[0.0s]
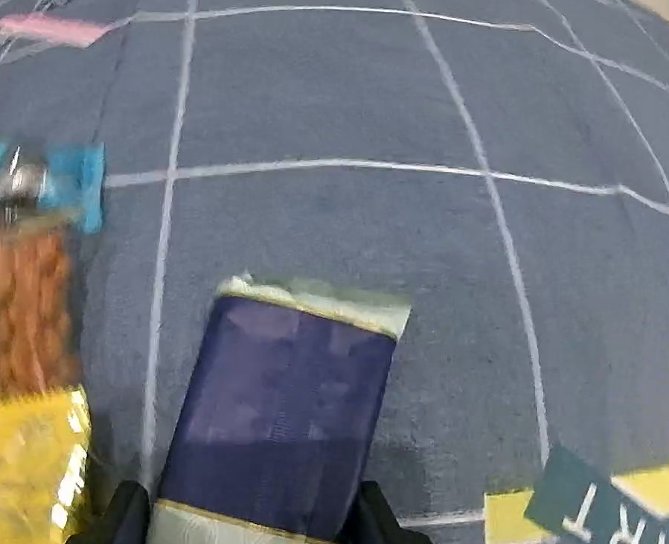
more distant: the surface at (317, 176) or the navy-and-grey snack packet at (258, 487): The surface at (317, 176)
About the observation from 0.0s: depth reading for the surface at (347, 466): 10.6cm
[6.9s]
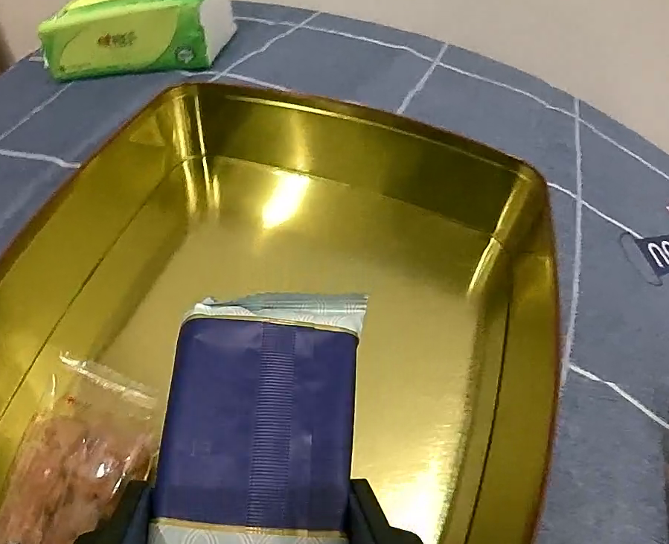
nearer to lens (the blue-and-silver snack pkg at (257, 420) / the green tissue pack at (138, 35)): The blue-and-silver snack pkg
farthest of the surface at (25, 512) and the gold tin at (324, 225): The gold tin at (324, 225)
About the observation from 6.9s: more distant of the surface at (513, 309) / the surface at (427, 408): The surface at (513, 309)
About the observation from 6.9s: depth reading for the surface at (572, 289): 21.1cm
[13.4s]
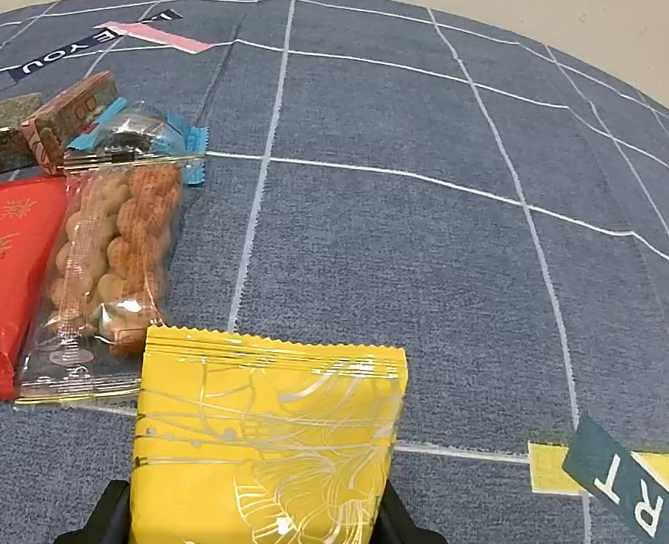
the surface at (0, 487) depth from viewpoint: 9.9cm
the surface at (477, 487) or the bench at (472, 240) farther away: The bench at (472, 240)
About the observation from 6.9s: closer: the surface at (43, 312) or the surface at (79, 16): The surface at (43, 312)
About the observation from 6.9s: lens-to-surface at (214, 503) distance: 9.5cm
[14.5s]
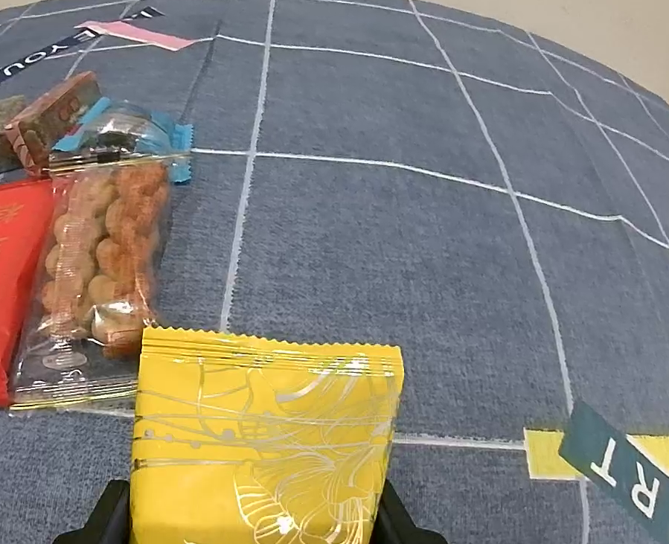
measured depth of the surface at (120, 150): 16.9cm
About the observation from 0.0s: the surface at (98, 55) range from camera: 21.1cm
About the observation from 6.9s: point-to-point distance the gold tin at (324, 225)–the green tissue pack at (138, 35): 21.9cm
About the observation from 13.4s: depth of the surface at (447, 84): 29.0cm
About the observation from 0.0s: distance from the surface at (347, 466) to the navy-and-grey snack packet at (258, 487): 2.3cm
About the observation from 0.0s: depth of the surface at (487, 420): 13.6cm
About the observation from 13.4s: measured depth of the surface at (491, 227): 20.2cm
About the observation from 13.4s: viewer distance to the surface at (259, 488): 9.5cm
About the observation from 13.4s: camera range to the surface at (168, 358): 11.8cm
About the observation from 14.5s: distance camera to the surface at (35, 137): 15.7cm
